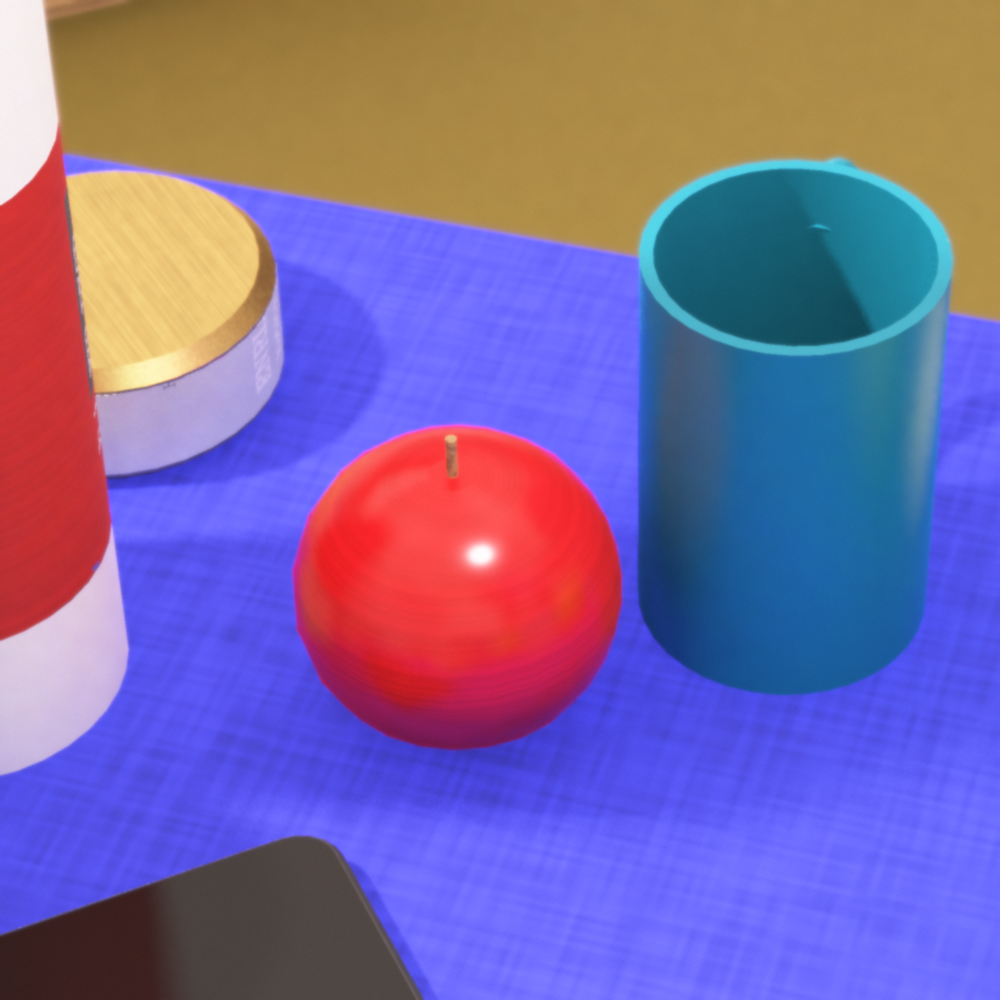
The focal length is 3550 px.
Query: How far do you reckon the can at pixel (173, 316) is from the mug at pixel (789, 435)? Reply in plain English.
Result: Roughly 17.5 cm.
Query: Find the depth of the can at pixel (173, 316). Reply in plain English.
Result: It's about 84.8 cm away.
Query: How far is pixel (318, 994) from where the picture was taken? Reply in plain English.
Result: That's 72.8 cm.
